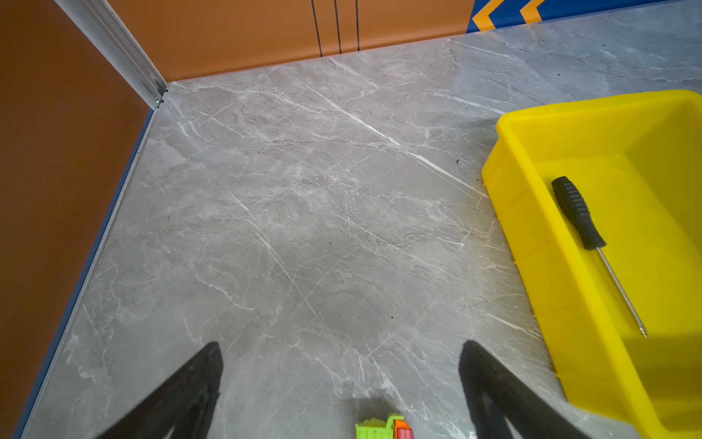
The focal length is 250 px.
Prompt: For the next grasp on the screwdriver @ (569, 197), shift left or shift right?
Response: right

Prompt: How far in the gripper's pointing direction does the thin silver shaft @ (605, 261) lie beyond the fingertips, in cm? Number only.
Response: 12.2

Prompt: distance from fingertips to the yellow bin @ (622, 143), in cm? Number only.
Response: 37.4

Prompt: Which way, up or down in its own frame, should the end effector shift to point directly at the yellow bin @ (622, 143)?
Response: up

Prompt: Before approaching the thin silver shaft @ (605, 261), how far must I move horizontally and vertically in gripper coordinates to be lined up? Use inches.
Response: right by 9.7; down by 2.0

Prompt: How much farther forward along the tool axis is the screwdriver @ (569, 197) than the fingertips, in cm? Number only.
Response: 16.6

